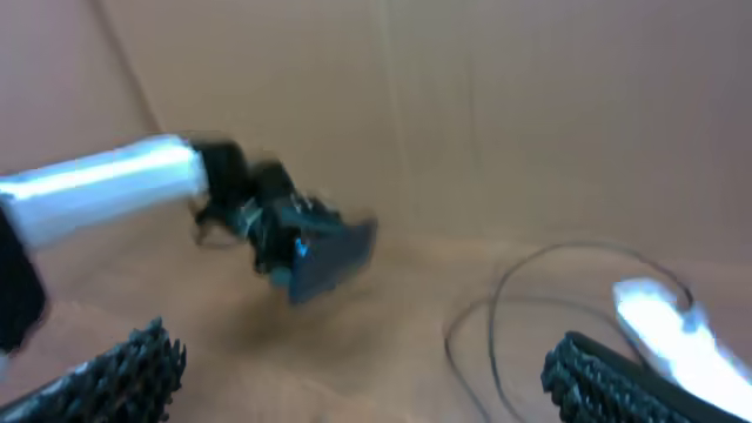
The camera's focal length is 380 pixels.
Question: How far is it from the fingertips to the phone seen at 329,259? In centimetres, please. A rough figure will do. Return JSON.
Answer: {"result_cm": 34}

